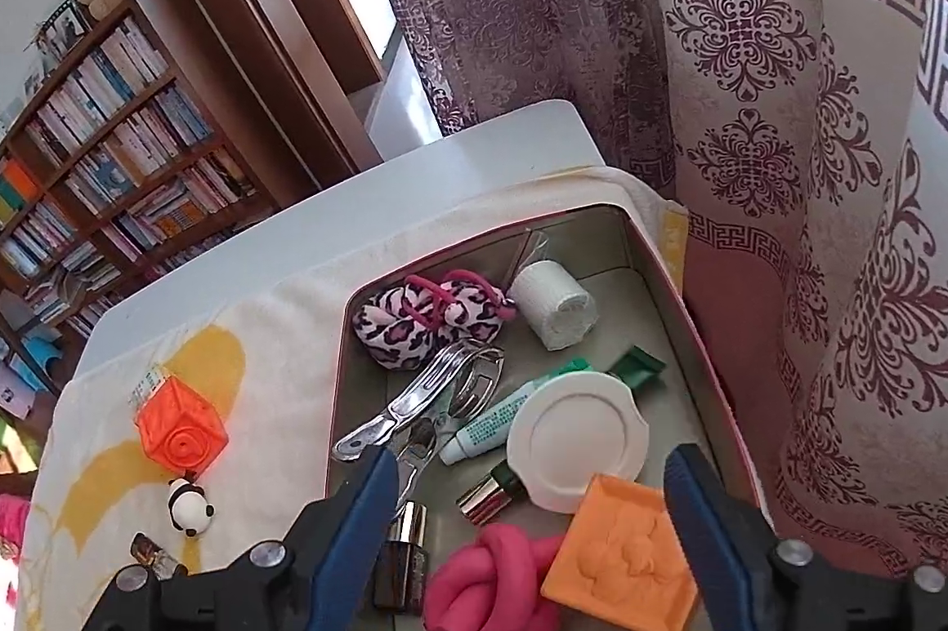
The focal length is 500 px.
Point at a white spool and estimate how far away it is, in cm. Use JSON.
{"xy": [579, 442], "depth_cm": 22.2}
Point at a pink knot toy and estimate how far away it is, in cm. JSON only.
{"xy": [495, 600], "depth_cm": 17.0}
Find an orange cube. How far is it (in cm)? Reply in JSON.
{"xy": [181, 428], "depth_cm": 30.0}
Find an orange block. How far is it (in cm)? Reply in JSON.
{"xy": [630, 559], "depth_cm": 16.2}
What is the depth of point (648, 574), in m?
0.158
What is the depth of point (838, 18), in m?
0.183
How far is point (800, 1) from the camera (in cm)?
27.1
